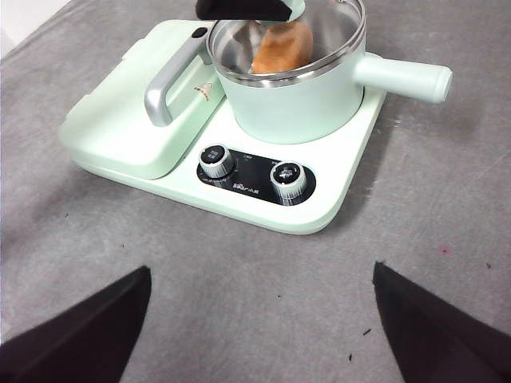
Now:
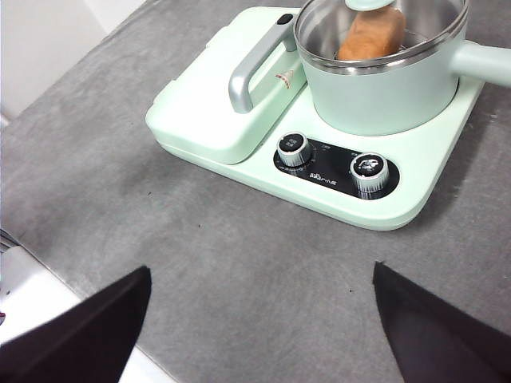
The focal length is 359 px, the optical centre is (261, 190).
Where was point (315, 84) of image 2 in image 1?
[233, 96]
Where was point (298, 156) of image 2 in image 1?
[220, 168]
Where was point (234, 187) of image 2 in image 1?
[159, 203]
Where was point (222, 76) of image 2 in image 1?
[139, 89]
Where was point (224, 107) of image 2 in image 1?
[142, 121]
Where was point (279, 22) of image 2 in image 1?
[193, 35]
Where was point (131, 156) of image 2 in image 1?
[44, 177]
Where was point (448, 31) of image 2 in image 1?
[348, 44]
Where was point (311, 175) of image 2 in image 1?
[235, 185]
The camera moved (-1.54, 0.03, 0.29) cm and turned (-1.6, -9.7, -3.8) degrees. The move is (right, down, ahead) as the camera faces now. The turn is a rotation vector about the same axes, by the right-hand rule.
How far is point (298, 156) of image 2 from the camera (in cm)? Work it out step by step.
Same point in image 1: (220, 168)
Lens distortion: small
Corrected for the turn = (220, 168) rotated by (1.6, 9.7, 3.8) degrees = (283, 157)
Disparity in x = 283 - 298 = -15 px
Pixels from centre = 283 - 261 = 22 px
Depth = (focal length · move right - pixels from centre · move ahead) / disparity = (359 · (-1.54) - 22 · 0.29) / (-15) = (-552.86 - 6.38) / (-15) = -559.24 / (-15) = 37.3 cm
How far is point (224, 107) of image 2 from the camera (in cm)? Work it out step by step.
Same point in image 1: (142, 121)
Lens distortion: small
Corrected for the turn = (142, 121) rotated by (1.6, 9.7, 3.8) degrees = (211, 108)
Disparity in x = 211 - 224 = -13 px
Pixels from centre = 211 - 261 = -50 px
Depth = (focal length · move right - pixels from centre · move ahead) / disparity = (359 · (-1.54) - (-50) · 0.29) / (-13) = (-552.86 - (-14.5)) / (-13) = -538.36 / (-13) = 41.4 cm
